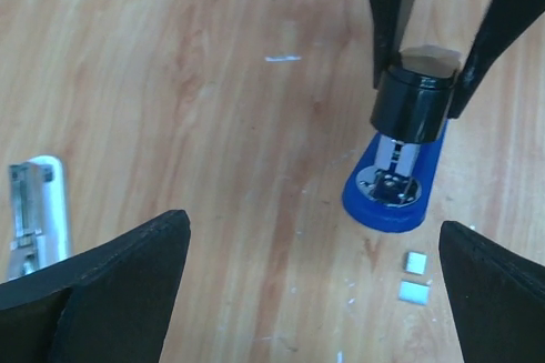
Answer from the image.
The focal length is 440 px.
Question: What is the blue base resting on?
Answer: A wooden surface.

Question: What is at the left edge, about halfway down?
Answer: It is a long white object with a silver metal part on it.

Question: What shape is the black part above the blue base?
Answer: It is roughly cylindrical.

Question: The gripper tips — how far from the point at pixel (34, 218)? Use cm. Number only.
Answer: 24

